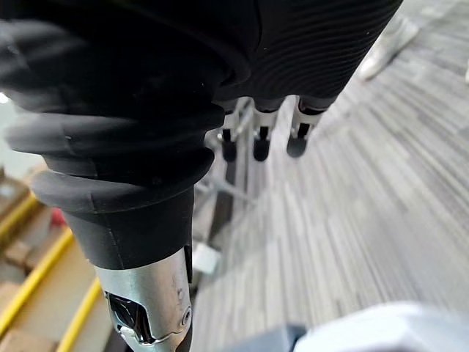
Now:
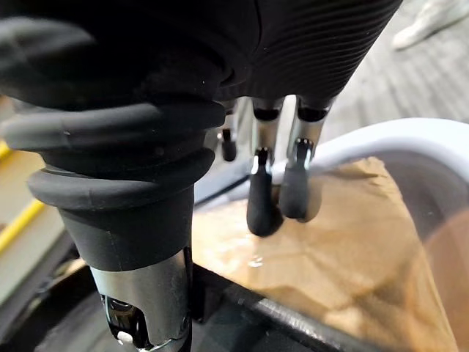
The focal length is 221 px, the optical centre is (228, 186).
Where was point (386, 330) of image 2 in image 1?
out of view
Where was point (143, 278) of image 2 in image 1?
moved
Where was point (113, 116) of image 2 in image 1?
moved
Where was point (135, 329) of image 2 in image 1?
on the gripper
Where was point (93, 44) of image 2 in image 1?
on the gripper
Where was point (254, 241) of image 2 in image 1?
out of view
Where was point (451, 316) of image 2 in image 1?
out of view
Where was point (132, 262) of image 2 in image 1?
on the gripper
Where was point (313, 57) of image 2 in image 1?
on the gripper
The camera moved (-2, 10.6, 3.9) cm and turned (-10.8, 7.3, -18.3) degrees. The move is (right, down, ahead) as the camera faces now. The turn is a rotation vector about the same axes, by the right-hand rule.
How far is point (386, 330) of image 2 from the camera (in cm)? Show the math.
Match in image 1: out of view, so can't triangulate
Depth by eye ≈ 8.3 cm
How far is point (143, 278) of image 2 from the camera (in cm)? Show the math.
Match in image 1: it moved, so can't triangulate
Depth by eye ≈ 6.7 cm
